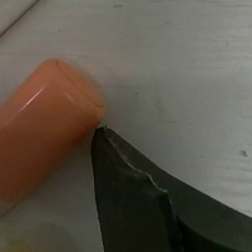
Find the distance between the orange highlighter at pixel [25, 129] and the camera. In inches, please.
About 5.2in.
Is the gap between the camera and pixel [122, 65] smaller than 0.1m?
No.
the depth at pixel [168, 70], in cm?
About 14.3cm.
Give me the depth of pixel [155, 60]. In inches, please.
About 5.6in.
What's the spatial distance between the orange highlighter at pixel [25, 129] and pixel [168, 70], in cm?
About 4.4cm.
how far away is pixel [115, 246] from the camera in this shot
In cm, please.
About 12.0cm.
